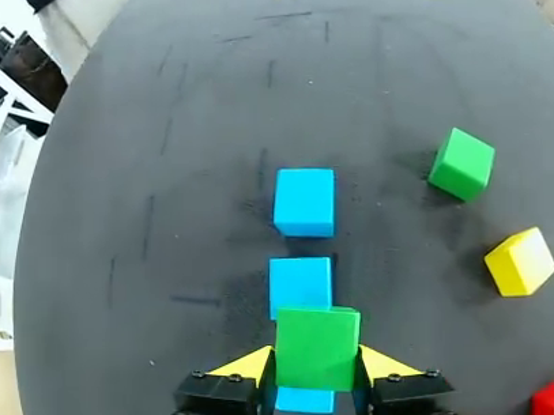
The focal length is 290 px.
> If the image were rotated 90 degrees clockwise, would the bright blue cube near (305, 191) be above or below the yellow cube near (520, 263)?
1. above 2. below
1. above
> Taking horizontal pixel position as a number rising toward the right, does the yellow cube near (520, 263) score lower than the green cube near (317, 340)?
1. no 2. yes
1. no
